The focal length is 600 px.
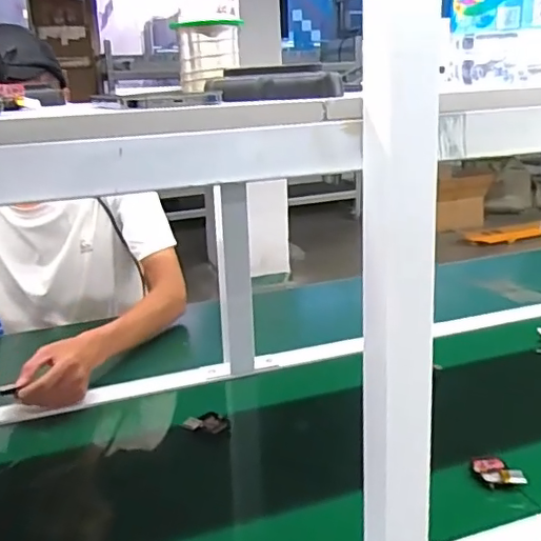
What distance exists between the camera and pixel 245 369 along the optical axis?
915mm

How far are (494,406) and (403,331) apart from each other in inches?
35.73

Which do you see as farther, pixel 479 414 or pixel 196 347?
pixel 479 414

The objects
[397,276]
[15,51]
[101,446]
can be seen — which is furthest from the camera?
[101,446]

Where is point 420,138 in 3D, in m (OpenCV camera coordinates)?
(0.106, -0.094, 0.422)

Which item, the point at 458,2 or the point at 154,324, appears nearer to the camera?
the point at 458,2

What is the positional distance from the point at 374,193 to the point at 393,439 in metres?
0.195

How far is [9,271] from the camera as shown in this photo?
1.080m

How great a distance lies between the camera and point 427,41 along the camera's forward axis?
409mm

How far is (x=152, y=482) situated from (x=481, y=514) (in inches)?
34.12

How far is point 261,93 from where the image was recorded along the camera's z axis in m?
0.460

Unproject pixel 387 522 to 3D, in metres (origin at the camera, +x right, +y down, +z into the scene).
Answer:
(0.095, 0.204, 0.512)

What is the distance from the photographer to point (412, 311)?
458mm

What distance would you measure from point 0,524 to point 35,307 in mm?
369

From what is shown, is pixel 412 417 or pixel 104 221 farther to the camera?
pixel 104 221

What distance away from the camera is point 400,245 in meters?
0.446

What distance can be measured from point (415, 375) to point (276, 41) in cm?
248.6

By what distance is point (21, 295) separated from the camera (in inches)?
45.41

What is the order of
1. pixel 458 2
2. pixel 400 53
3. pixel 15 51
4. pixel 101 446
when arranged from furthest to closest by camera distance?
pixel 101 446, pixel 15 51, pixel 458 2, pixel 400 53

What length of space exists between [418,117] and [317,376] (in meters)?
0.597

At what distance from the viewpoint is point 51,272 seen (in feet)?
3.579

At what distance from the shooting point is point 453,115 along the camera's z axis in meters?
0.473

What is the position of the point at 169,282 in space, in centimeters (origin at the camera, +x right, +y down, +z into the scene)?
(-18.4, 2.1, 108.8)
